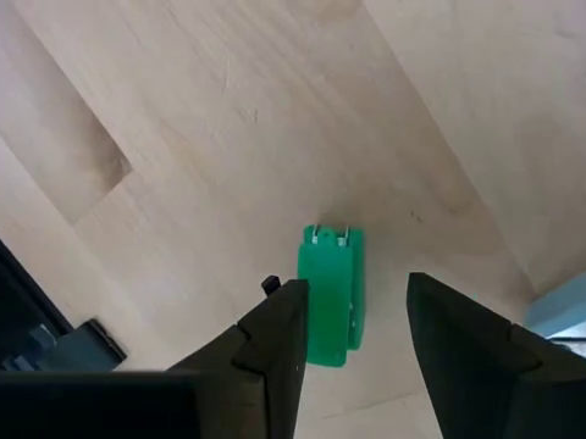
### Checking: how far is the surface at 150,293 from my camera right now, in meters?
0.166

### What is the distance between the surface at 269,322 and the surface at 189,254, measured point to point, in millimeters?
82

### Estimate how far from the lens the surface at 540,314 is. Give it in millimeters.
101

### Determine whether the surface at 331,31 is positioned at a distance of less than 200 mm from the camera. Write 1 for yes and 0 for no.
1

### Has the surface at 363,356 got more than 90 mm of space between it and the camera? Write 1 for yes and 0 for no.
1

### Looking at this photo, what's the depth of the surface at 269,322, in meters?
0.074

